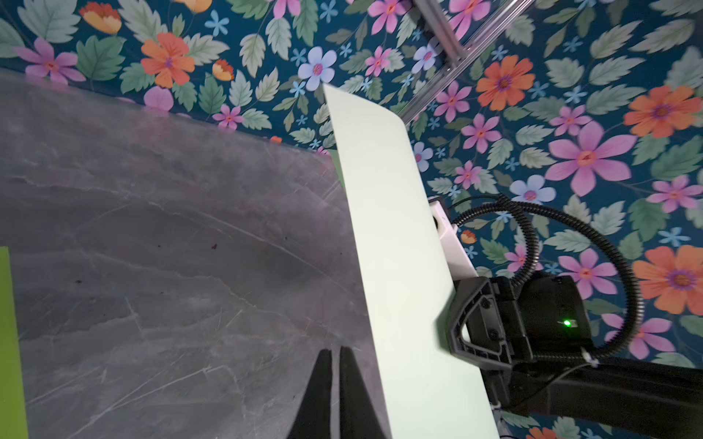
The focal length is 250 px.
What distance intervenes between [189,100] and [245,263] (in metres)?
0.315

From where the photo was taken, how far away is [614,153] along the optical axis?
50.3cm

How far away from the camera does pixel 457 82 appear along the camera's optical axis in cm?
69.9

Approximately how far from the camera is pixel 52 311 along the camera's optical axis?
230 millimetres

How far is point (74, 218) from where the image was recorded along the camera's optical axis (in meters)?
0.276

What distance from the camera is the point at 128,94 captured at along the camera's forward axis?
40.2 centimetres

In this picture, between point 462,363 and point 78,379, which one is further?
point 78,379

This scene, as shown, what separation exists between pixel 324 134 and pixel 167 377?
615 mm

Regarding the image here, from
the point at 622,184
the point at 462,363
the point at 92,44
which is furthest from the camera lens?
the point at 622,184

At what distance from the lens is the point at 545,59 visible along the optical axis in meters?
0.567

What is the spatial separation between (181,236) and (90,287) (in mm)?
107

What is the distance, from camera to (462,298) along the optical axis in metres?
0.180

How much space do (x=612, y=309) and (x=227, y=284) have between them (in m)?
0.767

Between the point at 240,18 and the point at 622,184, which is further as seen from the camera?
the point at 622,184

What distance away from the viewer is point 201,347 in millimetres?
295

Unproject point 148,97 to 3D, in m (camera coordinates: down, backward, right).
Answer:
(-0.198, -0.422, -0.329)

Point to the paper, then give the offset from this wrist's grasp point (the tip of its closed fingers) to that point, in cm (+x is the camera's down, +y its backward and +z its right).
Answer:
(395, 228), offset (-4.5, -7.5, 3.8)

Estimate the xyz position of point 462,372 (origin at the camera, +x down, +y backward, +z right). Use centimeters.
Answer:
(9.7, -16.6, 8.3)
